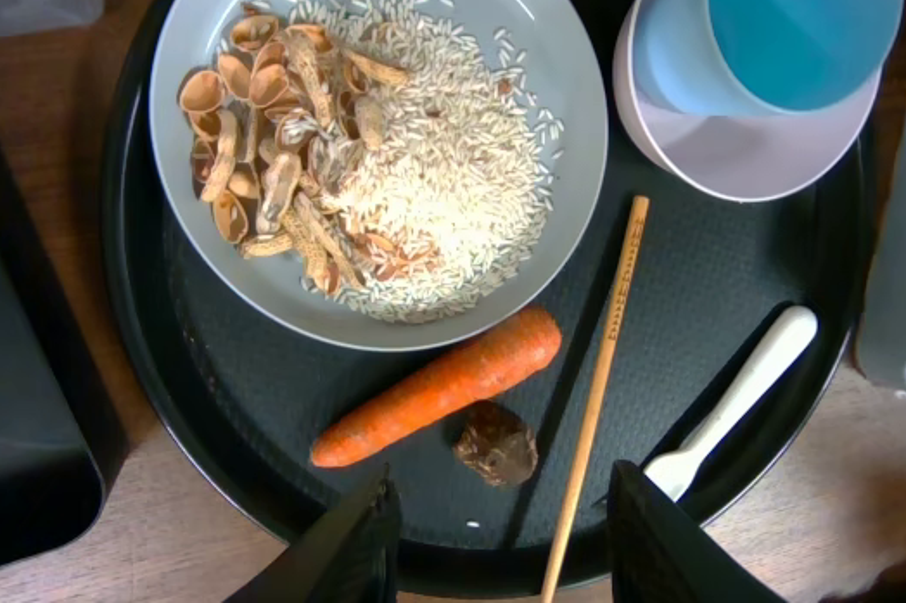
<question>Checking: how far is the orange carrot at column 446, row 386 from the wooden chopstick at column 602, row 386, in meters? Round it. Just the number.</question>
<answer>0.08</answer>
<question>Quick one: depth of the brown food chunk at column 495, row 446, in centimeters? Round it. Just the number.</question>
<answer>27</answer>
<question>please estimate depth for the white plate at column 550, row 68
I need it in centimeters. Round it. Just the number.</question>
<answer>26</answer>
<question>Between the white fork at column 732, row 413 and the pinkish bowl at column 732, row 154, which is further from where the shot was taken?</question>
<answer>white fork</answer>
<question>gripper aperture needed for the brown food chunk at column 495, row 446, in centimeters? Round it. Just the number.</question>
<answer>4</answer>
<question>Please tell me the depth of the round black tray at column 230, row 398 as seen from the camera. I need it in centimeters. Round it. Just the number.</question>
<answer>26</answer>
